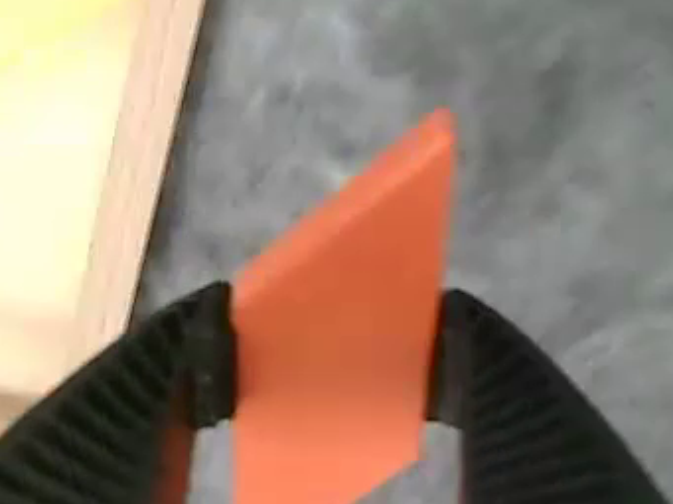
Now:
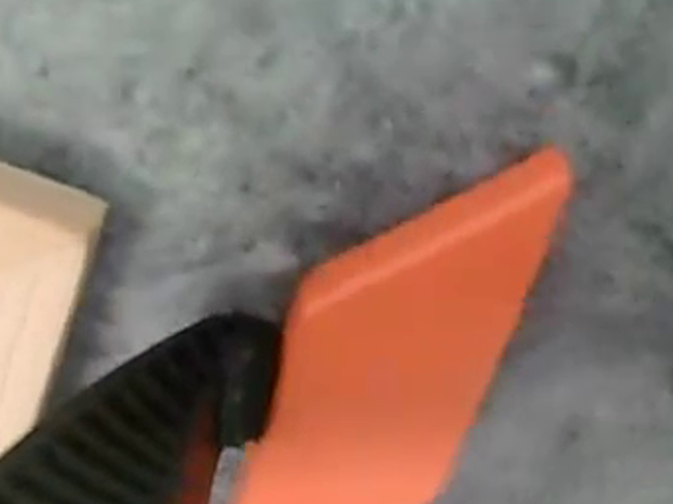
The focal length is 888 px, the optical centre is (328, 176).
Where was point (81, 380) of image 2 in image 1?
[207, 76]
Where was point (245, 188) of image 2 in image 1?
out of view
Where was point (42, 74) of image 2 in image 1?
out of view
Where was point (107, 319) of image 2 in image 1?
[223, 21]
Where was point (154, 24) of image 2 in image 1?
out of view
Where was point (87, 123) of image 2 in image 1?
out of view
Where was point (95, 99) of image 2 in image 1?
out of view
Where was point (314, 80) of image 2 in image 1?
out of view
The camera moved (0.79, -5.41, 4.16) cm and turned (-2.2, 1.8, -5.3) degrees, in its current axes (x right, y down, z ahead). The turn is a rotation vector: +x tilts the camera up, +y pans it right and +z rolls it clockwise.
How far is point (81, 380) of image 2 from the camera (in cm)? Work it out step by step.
In image 1: (207, 76)
Lens distortion: small
Corrected for the turn = (207, 76) rotated by (2.2, -1.8, 5.3) degrees = (189, 29)
Shift in y = 29 − 380 = -351 px
Pixels from centre = 29 − 176 = -147 px
Depth = (focal length × move down − pixels from centre × move ahead) ÷ shift = (888 × (-5.41) − (-147) × 4.16) ÷ (-351) = (-4804.08 − (-611.52)) ÷ (-351) = -4192.56 ÷ (-351) = 11.9 cm
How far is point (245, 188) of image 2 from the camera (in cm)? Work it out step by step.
In image 1: out of view, so can't triangulate
Estimated depth ≈ 10.7 cm
